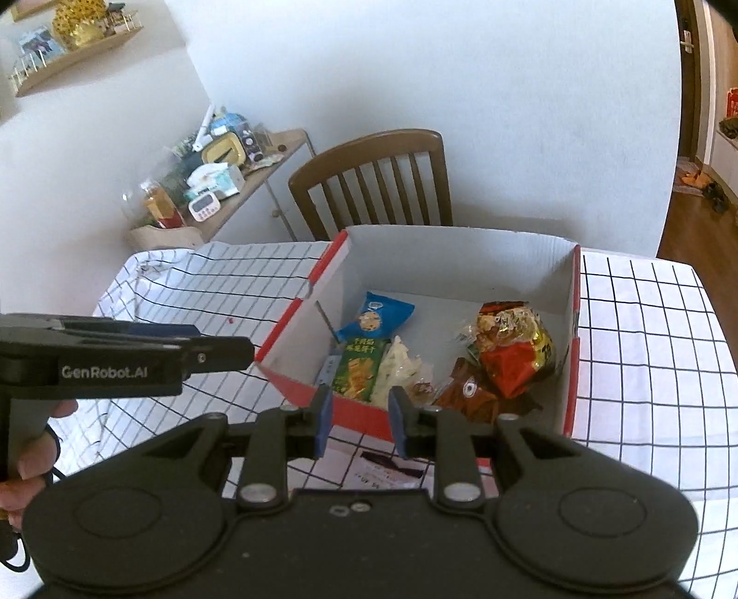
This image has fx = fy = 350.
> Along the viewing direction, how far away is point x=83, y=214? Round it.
69cm
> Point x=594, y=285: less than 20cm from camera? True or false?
False
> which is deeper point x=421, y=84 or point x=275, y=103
Point x=275, y=103
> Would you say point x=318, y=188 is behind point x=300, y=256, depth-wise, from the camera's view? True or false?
True
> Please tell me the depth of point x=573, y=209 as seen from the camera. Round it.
103cm
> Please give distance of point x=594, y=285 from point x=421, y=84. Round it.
83cm
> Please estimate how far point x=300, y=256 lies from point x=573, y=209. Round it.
97cm
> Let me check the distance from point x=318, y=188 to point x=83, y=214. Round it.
71cm
